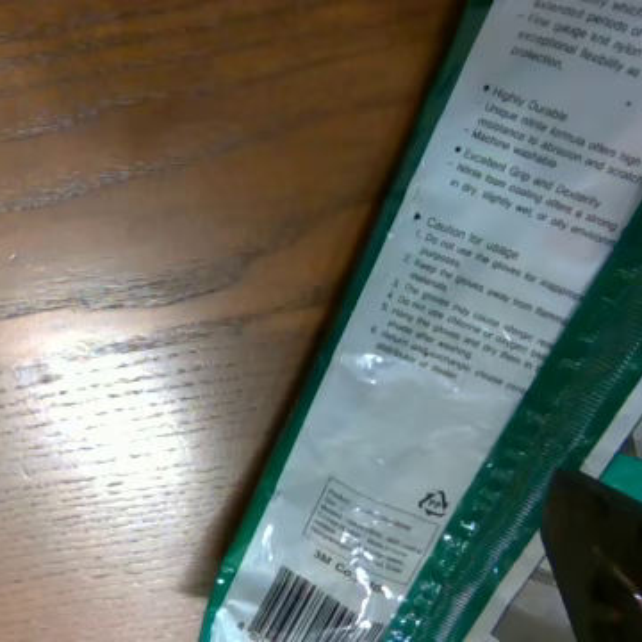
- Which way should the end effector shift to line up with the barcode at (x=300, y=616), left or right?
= right
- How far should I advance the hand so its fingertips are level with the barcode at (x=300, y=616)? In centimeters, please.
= 5.7
